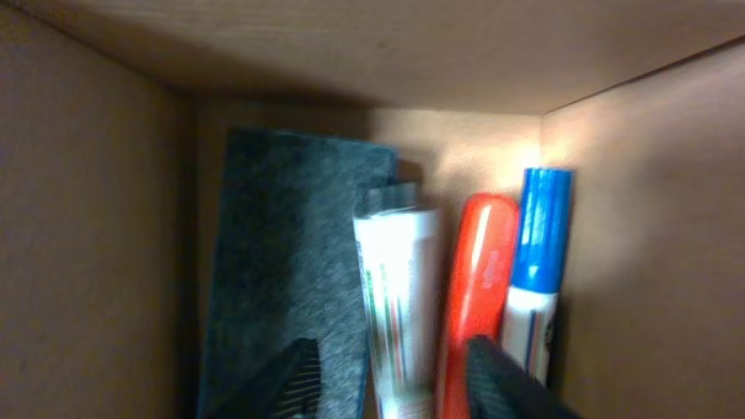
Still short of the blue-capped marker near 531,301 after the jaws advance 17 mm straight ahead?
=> Yep
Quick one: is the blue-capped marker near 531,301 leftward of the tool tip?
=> Nope
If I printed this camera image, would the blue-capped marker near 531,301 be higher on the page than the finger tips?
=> Yep
